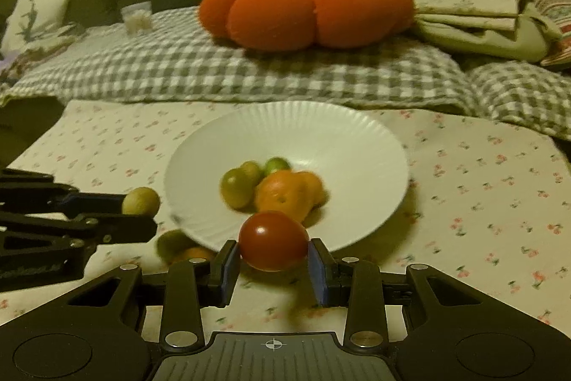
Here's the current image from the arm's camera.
Check which of the green fruit near (235,184) and the white ribbed plate near (357,157) is farther from the camera.
A: the green fruit
B: the white ribbed plate
B
i need the depth for the orange pumpkin cushion near (341,8)
A: 37 cm
B: 79 cm
A
4 cm of clearance, enough for the green fruit near (235,184)?
A: Yes
B: No
A
What distance is the red tomato near (273,241) from the camera at?
A: 9 cm
B: 14 cm
B
What depth does the camera see the pale round fruit near (143,201) at?
A: 10 cm
B: 18 cm
B
